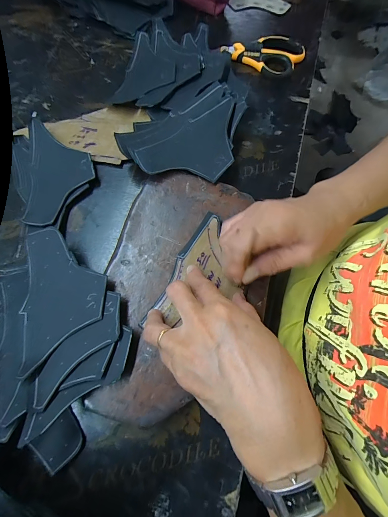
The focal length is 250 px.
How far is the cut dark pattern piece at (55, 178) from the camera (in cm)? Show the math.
Edges: (38, 118), (31, 225)
True size ≈ 13.5 cm
Apparent size = √((38 − 31)² + (225 − 118)²) = 107 px
Distance = focal length × true size ÷ apparent size = 250 × 13.5 ÷ 107 = 31.5 cm
